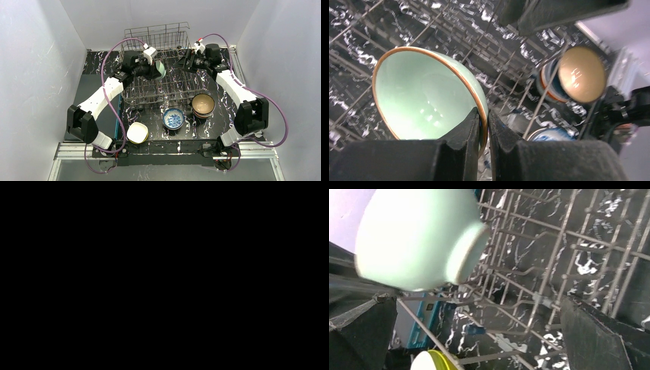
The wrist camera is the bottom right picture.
Would a 1 inch advance of the TCP along its approach vector fall short of the mint bowl at x=413, y=226? -> yes
Relative to the gripper, how far over to the left or right is the mint bowl at x=413, y=226 (inches)? -> left by 1.7 inches
